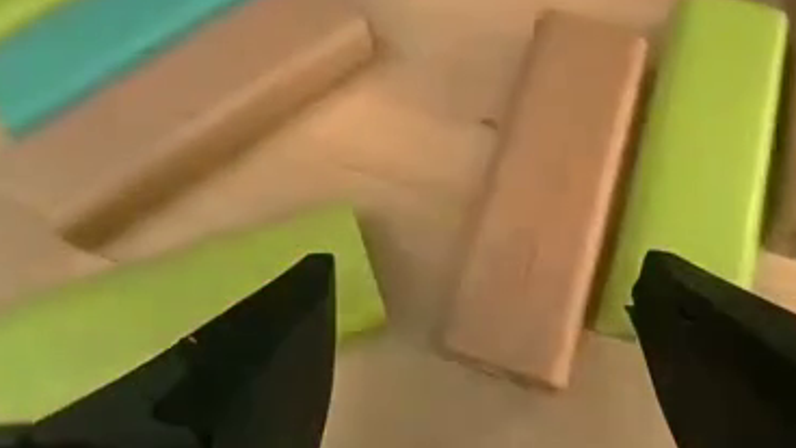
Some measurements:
gripper opening for the tan wooden block seen at (528, 278): 0.02 metres
the teal block seen at (120, 24) to the tan wooden block seen at (528, 278) dist: 0.10 metres
nearer of the tan wooden block seen at (528, 278) and the teal block seen at (120, 24): the tan wooden block
